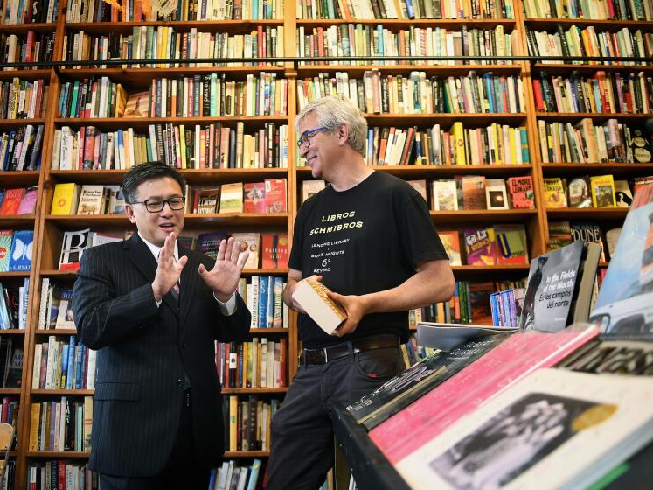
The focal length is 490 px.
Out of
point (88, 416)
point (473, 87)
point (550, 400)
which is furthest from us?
point (473, 87)

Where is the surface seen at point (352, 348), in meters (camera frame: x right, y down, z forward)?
(0.08, 0.30, 1.45)

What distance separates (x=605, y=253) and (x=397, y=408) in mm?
2825

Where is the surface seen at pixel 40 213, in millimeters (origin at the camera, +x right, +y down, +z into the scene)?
(-1706, -191, 2902)

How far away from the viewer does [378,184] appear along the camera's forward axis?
166cm

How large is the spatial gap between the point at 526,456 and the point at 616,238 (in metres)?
3.17

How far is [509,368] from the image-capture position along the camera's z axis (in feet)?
1.95

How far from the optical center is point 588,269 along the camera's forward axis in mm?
816

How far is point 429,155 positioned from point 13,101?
2.66 meters

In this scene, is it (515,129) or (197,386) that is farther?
(515,129)

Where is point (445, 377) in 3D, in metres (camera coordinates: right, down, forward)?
(0.19, 0.21, 0.78)

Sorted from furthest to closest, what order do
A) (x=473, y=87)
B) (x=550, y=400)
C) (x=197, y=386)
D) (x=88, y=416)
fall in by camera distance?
(x=473, y=87), (x=88, y=416), (x=197, y=386), (x=550, y=400)

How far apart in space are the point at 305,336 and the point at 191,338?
1.18 ft

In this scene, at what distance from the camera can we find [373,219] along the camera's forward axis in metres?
1.58

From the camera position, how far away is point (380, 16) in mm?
3245

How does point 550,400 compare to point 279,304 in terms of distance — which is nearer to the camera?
point 550,400

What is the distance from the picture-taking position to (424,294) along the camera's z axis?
1437mm

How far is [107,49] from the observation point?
3185mm

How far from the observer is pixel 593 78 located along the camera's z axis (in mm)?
3241

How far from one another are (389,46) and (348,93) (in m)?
0.43

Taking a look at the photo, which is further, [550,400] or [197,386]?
[197,386]

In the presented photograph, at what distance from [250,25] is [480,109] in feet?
5.19

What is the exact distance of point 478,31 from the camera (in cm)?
324
